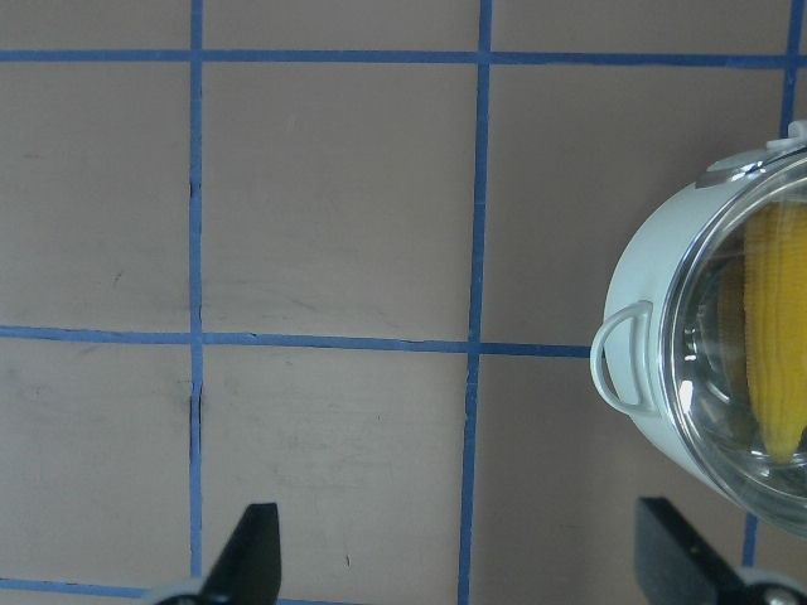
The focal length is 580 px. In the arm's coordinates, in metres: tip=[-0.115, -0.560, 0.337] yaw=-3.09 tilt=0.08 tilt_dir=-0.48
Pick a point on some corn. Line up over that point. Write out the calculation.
Corn: at (774, 295)
Spot straight below the gripper: (448, 346)
Offset right in the image: about 0.217 m
Offset up in the image: about 0.046 m
Image right, in the arm's axes = (cos(yaw), sin(yaw)) = (cos(-3.09), sin(-3.09)) = (-0.999, -0.052)
Image up, in the arm's axes = (-sin(yaw), cos(yaw)) = (0.052, -0.999)
Move = offset right * image right + offset up * image up = 0.217 * (-0.999, -0.052) + 0.046 * (0.052, -0.999) = (-0.214, -0.057) m
Target = tip + move = (-0.115, -0.560) + (-0.214, -0.057) = (-0.329, -0.617) m
Distance to move = sqrt((-0.214)^2 + (-0.057)^2) = 0.221 m
Lined up already (within 0.02 m)? 0.221 >= 0.02, so no
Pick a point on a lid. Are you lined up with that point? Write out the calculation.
Lid: at (733, 343)
Spot straight below the gripper: (448, 346)
Offset right in the image: about 0.208 m
Offset up in the image: about 0.009 m
Image right, in the arm's axes = (cos(yaw), sin(yaw)) = (cos(-3.09), sin(-3.09)) = (-0.999, -0.052)
Image up, in the arm's axes = (-sin(yaw), cos(yaw)) = (0.052, -0.999)
Move = offset right * image right + offset up * image up = 0.208 * (-0.999, -0.052) + 0.009 * (0.052, -0.999) = (-0.207, -0.020) m
Target = tip + move = (-0.115, -0.560) + (-0.207, -0.020) = (-0.322, -0.580) m
Distance to move = sqrt((-0.207)^2 + (-0.020)^2) = 0.208 m
Lined up (within 0.02 m)? 0.208 >= 0.02, so no
